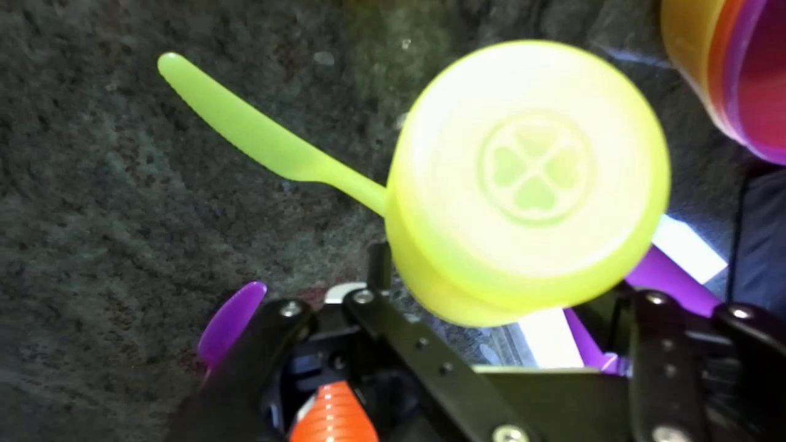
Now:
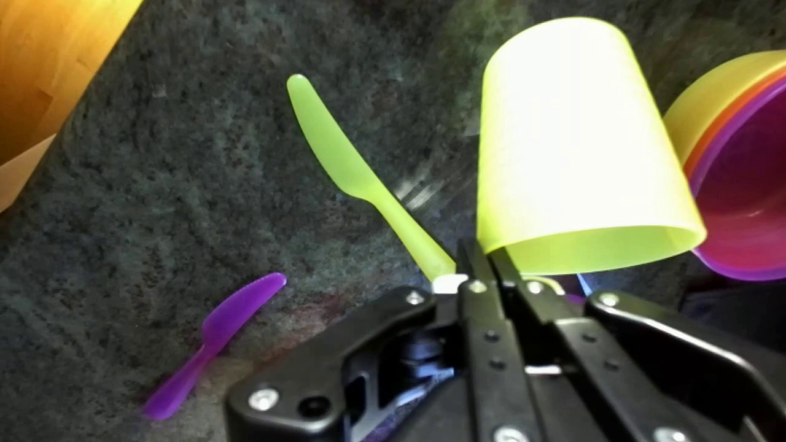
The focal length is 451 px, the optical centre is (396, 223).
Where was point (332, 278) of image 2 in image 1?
[316, 271]
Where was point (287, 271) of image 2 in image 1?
[263, 277]
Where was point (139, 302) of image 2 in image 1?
[123, 345]
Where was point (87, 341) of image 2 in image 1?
[93, 391]
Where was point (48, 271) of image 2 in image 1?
[13, 342]
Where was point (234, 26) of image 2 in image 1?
[53, 12]
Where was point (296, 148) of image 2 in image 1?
[210, 145]
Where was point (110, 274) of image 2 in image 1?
[77, 328]
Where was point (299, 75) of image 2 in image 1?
[170, 53]
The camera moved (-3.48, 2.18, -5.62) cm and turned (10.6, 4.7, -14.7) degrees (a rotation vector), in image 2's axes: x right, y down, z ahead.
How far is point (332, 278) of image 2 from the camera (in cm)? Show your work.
Match in image 1: (316, 271)
Lens distortion: small
Without the rotation = (316, 271) rotated by (-10.6, -4.7, 14.7) degrees = (253, 331)
Parallax in x = 253 - 332 = -79 px
Pixels from centre = 253 - 396 = -143 px
Depth = (focal length * move right - pixels from centre * move ahead) / parallax = (451 * (-3.48) - (-143) * (-5.62)) / (-79) = (-1569.48 - 803.66) / (-79) = -2373.14 / (-79) = 30.0 cm
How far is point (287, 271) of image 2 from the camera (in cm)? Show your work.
Match in image 1: (263, 277)
Lens distortion: small
Without the rotation = (263, 277) rotated by (-10.6, -4.7, 14.7) degrees = (196, 323)
Parallax in x = 196 - 287 = -91 px
Pixels from centre = 196 - 396 = -200 px
Depth = (focal length * move right - pixels from centre * move ahead) / parallax = (451 * (-3.48) - (-200) * (-5.62)) / (-91) = (-1569.48 - 1124) / (-91) = -2693.48 / (-91) = 29.6 cm
